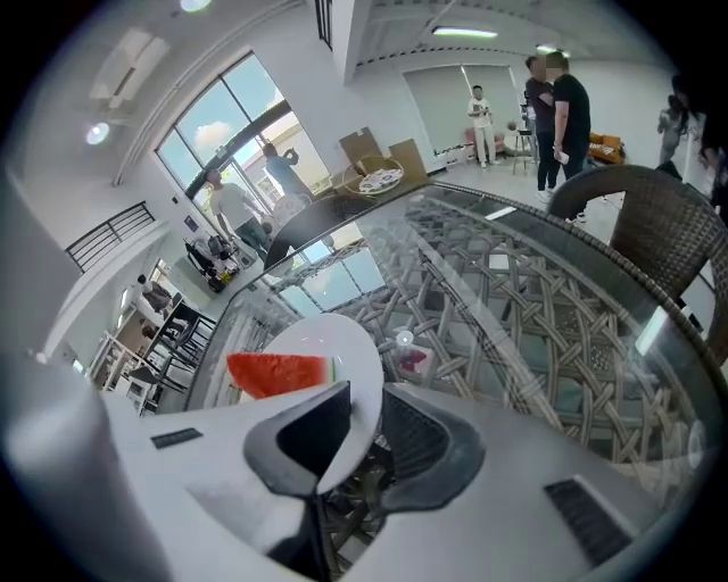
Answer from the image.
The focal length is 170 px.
how far is it the point at (x=332, y=260) to the point at (x=278, y=216)
Use cm. Leave out the unit.
=> 182.0
how far is it the point at (x=234, y=319) to the point at (x=280, y=289)
Use cm. Leave out the unit.
=> 13.8
how far is it the point at (x=338, y=211) to the point at (x=428, y=174)
Use cm. Leave out the unit.
=> 366.8
What depth does the camera see the point at (x=280, y=289) at? Use cm. Leave out the unit.
=> 31.4
Does the point at (x=234, y=319) appear closer to the camera than the point at (x=338, y=211) in this picture? Write 1 for yes and 0 for no.
=> 1
I want the one farther from the camera, the point at (x=332, y=260) or the point at (x=243, y=241).
=> point at (x=243, y=241)
How far does the camera sit from the point at (x=428, y=174)? Use cm. Leave out the unit.
=> 313.2
